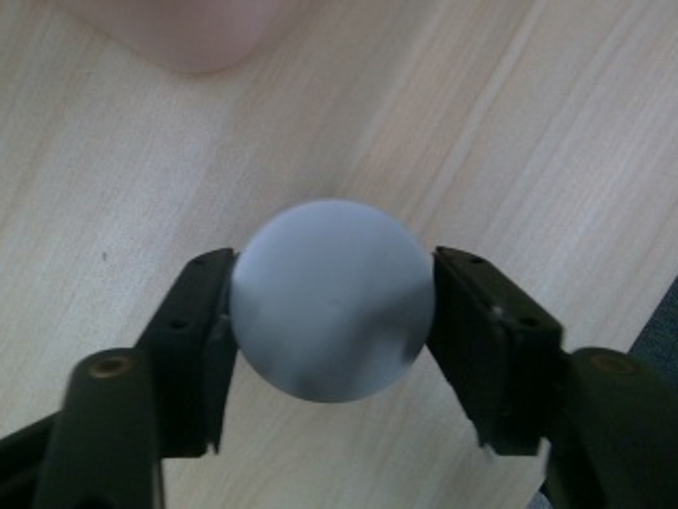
If the image were flipped top to bottom before planning, on which side, right or left, would the small bottle at column 195, row 37 appear?
=> left
Putting the pale round disc into the spot the small bottle at column 195, row 37 currently occupies means moving it which way in the image, right or left?
=> left
If the photo were read like a map with north at the top, which of the pale round disc or the small bottle at column 195, row 37 would be further north?
=> the small bottle
Suppose you skip the small bottle at column 195, row 37 except when it is nearer the camera than the pale round disc. Do you skip the small bottle at column 195, row 37?
=> yes
